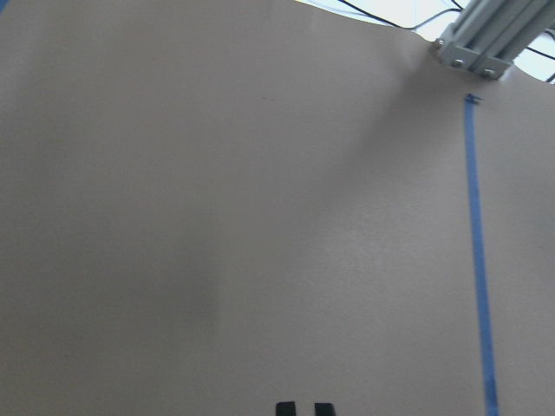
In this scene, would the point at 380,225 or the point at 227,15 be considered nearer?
the point at 380,225

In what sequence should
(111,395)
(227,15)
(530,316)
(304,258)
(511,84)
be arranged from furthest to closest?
(511,84) > (227,15) > (530,316) > (304,258) > (111,395)

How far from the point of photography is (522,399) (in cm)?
27.0

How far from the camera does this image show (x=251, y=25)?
1.159 ft

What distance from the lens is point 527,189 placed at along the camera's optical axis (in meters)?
0.351

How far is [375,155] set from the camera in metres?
0.327

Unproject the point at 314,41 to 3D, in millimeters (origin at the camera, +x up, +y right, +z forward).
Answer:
(153, 33, 364)

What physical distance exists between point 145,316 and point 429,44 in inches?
14.12

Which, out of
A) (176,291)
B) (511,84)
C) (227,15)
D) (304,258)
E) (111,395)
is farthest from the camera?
(511,84)

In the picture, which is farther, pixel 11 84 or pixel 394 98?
pixel 394 98

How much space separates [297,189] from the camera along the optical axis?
297 mm

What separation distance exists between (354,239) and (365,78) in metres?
0.157

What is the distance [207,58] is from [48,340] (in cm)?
23.2

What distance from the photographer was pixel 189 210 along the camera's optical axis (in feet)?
0.889

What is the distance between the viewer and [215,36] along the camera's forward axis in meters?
0.338

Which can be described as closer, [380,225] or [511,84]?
[380,225]

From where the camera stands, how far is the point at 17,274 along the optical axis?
0.231m

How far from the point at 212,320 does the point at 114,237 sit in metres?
0.080

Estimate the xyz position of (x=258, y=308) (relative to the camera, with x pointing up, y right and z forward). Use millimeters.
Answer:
(-61, -12, 253)

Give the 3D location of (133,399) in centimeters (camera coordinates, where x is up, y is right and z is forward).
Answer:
(-10.3, -7.9, 21.9)

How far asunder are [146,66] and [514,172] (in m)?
0.323

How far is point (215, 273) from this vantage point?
0.842ft

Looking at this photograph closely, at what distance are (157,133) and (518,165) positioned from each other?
309 mm
